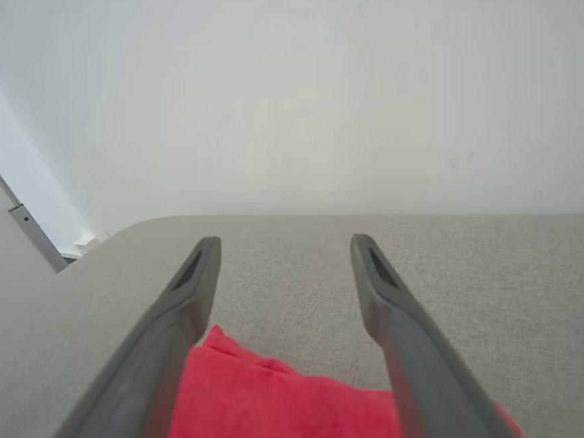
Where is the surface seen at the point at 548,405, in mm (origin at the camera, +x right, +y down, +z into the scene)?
(143, 105, 180)

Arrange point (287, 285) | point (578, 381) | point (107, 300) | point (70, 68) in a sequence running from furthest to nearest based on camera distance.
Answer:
point (70, 68) > point (107, 300) > point (287, 285) > point (578, 381)

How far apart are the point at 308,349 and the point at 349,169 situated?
1.198 ft

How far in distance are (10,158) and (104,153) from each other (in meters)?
0.35

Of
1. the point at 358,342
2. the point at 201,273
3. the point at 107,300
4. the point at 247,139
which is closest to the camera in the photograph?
the point at 201,273

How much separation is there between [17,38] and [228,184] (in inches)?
23.91

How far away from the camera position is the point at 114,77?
0.69m

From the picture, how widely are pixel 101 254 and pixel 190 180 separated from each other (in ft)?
0.94

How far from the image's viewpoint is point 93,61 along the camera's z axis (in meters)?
0.69

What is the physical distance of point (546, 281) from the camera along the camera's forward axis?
0.838ft

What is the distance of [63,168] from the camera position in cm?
98.6

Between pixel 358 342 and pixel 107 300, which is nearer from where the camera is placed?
pixel 358 342

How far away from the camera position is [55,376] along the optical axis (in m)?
0.30

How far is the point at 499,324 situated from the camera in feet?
0.76

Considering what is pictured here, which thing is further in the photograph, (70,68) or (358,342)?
(70,68)

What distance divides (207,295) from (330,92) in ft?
1.55

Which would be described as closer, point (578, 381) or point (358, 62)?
point (578, 381)

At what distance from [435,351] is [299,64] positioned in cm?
50.6

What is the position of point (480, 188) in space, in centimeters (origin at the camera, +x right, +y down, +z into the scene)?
(27.6, -4.5, 47.7)

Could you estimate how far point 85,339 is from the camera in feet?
1.09

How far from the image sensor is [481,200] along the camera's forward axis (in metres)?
0.49

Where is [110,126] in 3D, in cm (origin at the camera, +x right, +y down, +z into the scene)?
(-43.3, -22.1, 78.2)

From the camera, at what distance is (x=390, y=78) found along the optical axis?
1.485ft
